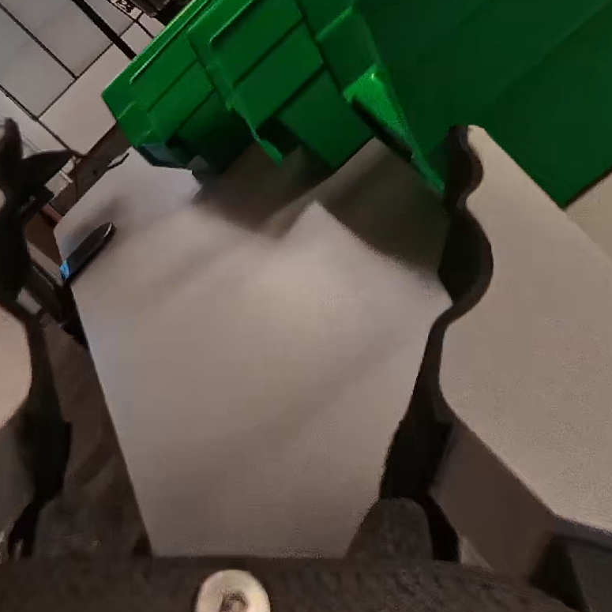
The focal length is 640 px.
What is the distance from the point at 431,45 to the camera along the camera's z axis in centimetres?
17.1

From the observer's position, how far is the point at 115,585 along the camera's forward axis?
5.6 centimetres

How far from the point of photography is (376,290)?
25.6 centimetres

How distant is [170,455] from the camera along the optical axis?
0.281 m

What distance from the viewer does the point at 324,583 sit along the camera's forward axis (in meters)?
0.059

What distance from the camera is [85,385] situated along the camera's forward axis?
2805 millimetres

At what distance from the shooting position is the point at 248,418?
0.261 m

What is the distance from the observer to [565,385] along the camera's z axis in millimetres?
82

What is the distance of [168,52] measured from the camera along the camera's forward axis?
0.426 m
